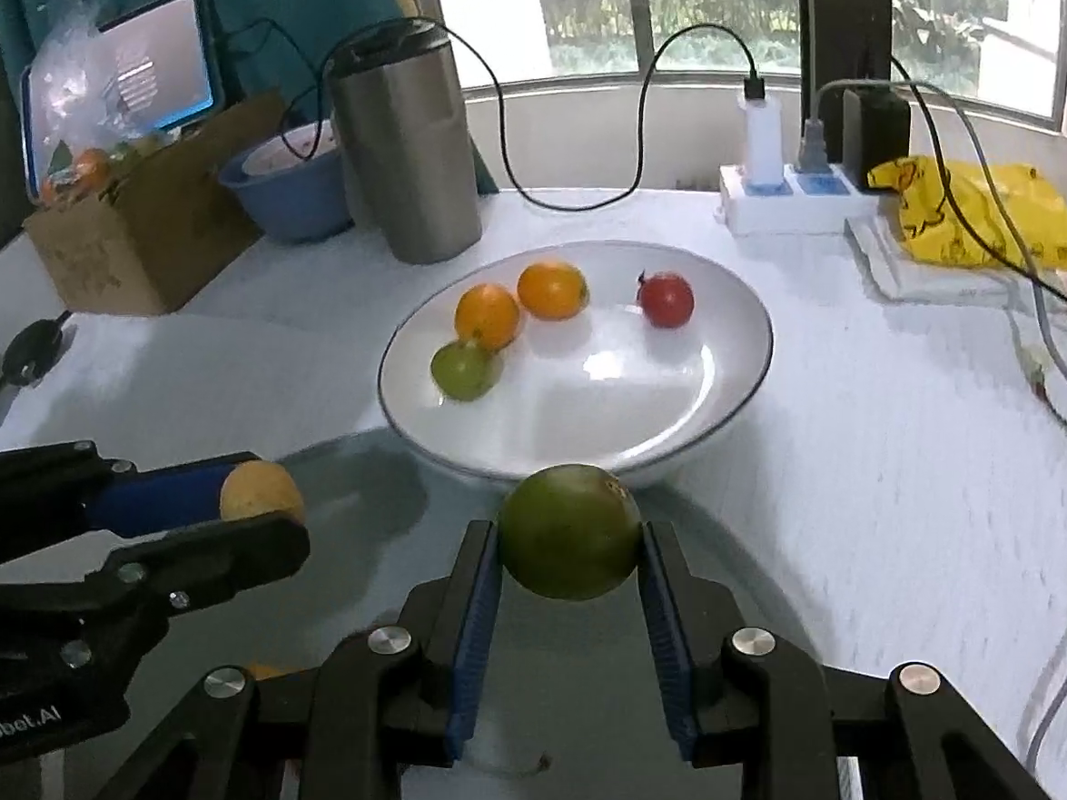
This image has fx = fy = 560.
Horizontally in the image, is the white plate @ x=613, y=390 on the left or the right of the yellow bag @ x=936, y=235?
left

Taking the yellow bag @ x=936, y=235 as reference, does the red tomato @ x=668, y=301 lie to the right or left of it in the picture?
left

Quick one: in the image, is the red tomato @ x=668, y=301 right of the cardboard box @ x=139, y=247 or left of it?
right

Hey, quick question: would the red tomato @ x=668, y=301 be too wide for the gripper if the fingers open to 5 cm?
no

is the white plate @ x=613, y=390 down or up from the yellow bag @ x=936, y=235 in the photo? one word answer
down

